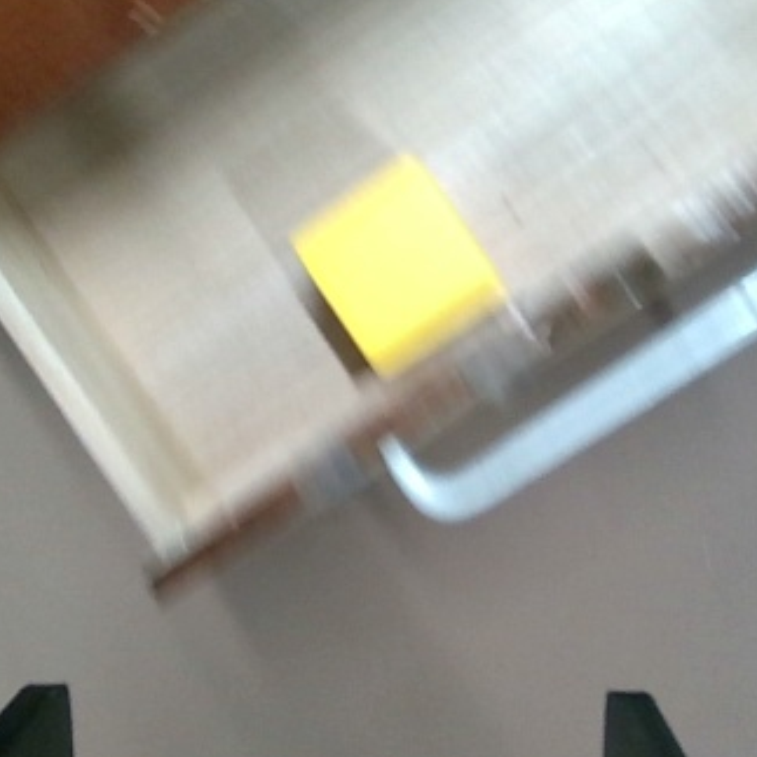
[request] With x counting up from the image's left edge, would assigning the yellow block located at (394, 263)'s x to the handle located at (601, 423) by mistake give an x that is too small or too large?
(a) too large
(b) too small
[reply] (b)
[request] Suppose the handle located at (601, 423) leans over sideways onto the yellow block located at (394, 263). Which side of the handle located at (601, 423) should be propped, left or right, camera's view?
(a) left
(b) right
[reply] (a)
